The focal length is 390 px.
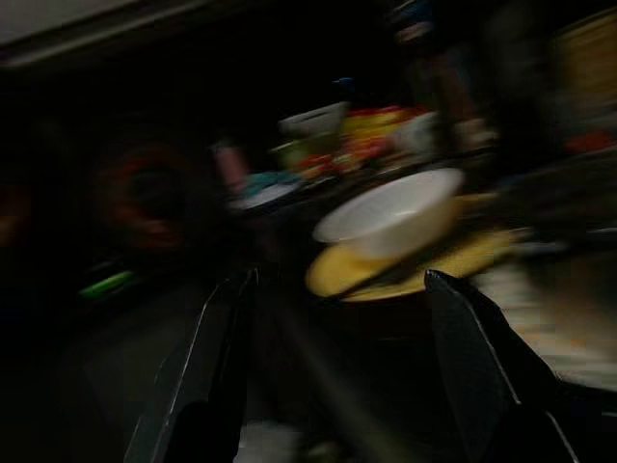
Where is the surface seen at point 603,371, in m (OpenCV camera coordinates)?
(0.137, 0.070, 0.181)

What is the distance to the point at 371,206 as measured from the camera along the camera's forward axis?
472 millimetres

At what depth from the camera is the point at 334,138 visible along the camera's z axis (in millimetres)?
1045

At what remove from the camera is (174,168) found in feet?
3.10

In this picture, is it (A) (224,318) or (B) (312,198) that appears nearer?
(A) (224,318)

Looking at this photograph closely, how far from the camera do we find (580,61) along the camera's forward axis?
499mm

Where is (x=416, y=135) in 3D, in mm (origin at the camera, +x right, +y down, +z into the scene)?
(214, -174, 774)

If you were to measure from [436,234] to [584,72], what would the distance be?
0.33 m

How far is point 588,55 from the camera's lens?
1.616 feet

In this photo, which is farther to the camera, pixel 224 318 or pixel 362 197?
pixel 362 197

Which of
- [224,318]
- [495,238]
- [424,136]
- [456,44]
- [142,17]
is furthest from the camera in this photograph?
[142,17]

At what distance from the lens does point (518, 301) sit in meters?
0.25

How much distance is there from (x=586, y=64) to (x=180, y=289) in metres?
0.80

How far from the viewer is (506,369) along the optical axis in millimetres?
68

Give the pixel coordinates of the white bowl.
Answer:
(390, 214)

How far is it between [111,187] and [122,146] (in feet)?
0.33

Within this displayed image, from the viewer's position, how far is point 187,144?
957mm

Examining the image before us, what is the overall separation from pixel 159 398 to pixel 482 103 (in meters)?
0.54
